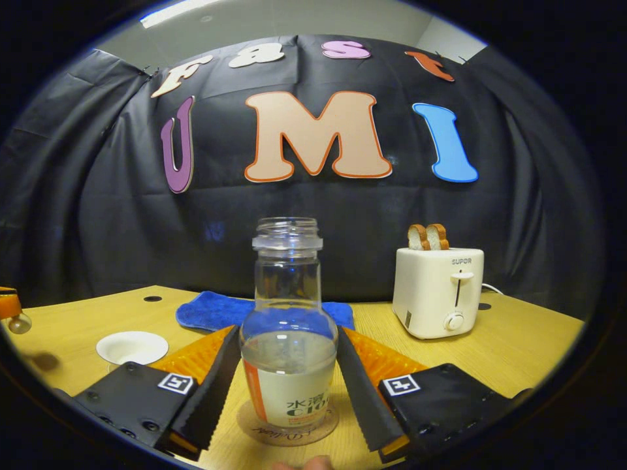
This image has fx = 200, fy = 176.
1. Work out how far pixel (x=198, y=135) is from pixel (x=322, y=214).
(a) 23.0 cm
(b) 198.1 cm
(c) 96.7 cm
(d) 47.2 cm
d
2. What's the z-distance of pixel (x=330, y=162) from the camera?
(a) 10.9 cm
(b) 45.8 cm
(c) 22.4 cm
b
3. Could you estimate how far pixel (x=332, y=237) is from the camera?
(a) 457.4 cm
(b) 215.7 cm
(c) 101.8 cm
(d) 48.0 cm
d
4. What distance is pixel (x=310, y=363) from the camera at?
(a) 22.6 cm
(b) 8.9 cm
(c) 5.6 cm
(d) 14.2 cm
b
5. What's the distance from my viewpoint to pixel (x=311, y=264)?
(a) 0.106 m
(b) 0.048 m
a
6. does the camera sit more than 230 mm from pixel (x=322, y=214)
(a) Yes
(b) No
a
